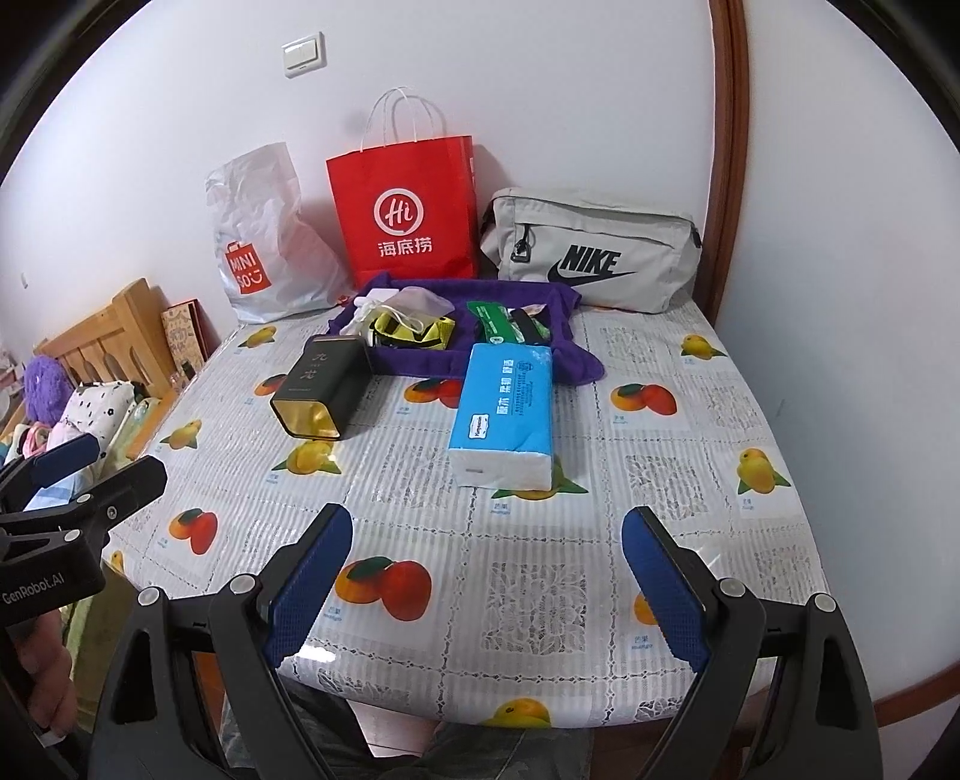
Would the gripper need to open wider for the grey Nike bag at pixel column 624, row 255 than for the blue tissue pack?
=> yes
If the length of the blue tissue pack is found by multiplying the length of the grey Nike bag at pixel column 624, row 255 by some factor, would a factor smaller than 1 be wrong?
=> no
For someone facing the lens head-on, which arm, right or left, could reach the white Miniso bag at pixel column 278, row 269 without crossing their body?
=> right
